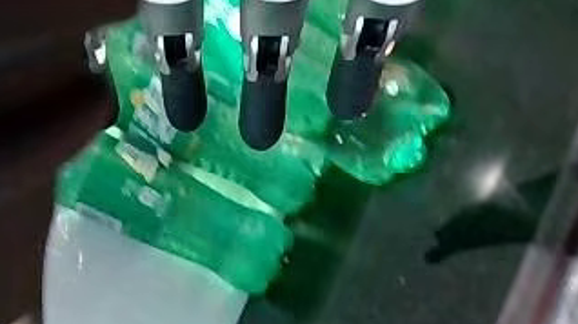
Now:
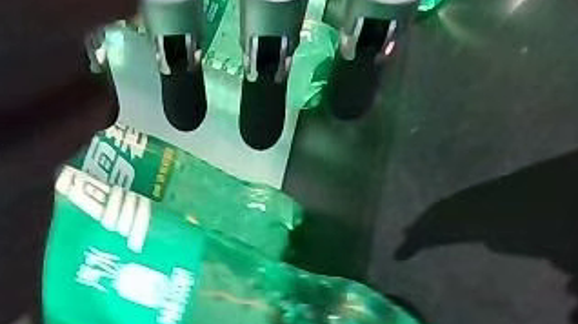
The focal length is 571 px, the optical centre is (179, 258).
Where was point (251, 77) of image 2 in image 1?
on the gripper
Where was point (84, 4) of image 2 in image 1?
on the gripper
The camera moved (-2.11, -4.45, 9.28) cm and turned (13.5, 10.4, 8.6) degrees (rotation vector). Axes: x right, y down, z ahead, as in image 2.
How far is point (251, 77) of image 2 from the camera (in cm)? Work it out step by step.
In image 1: it moves with the camera, so can't triangulate
Depth by eye ≈ 16.3 cm
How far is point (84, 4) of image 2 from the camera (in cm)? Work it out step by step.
In image 1: it moves with the camera, so can't triangulate
Depth by eye ≈ 5.4 cm
